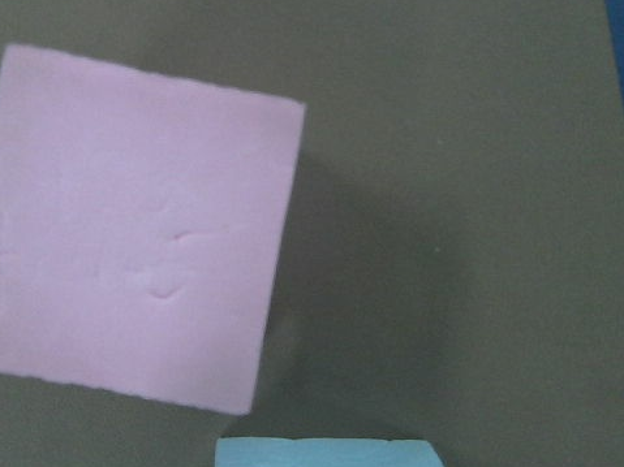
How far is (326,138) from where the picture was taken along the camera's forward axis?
0.178m

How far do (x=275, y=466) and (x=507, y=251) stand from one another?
9.1cm

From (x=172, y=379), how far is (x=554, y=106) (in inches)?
5.38

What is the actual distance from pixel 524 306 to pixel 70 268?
0.131m

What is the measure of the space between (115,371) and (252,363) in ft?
0.087

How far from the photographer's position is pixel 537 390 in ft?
0.608

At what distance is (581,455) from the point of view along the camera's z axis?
18.7cm

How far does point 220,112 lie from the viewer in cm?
11.8

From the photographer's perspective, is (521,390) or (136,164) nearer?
(136,164)

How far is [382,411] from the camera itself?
0.182 meters

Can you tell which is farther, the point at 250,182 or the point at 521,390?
the point at 521,390

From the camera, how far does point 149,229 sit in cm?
11.7

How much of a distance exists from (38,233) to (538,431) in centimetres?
15.2

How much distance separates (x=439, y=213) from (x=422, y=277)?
2.0 centimetres

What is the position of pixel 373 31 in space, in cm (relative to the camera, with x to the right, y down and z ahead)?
(1.8, -6.0, 17.8)

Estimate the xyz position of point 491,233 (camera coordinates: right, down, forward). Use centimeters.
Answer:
(5.4, 0.0, 18.3)

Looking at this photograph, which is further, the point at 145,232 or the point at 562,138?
the point at 562,138

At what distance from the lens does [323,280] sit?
179mm

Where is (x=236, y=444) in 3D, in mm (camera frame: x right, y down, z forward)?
(-21, 60, 173)

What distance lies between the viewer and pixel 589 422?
0.614 ft

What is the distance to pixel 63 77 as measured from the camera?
0.377 feet
